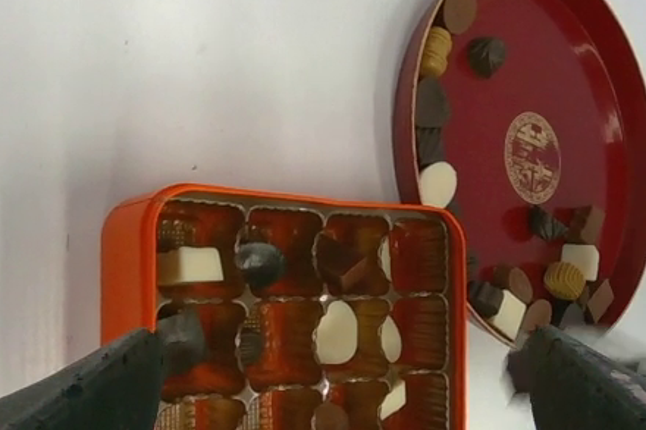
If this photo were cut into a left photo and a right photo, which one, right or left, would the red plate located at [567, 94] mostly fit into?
Right
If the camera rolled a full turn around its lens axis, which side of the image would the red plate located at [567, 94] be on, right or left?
Right
